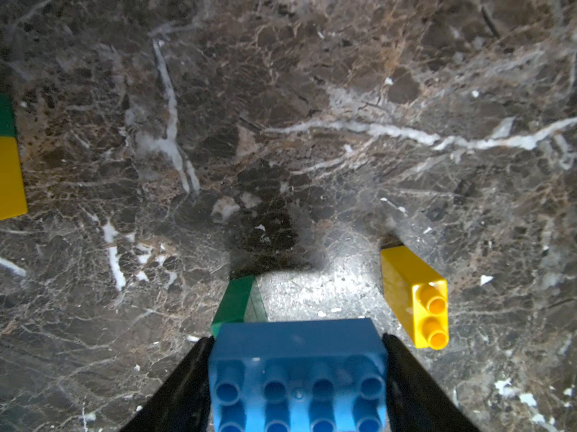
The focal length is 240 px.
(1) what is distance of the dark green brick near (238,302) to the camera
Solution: 12.3 cm
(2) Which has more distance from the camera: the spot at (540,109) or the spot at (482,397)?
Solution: The spot at (482,397)
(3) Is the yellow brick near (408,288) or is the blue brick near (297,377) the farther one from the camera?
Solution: The yellow brick
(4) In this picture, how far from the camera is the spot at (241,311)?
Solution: 11.6 cm
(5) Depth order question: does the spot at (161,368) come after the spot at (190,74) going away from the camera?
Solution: Yes
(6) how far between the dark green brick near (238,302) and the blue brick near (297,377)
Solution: 5.1 cm
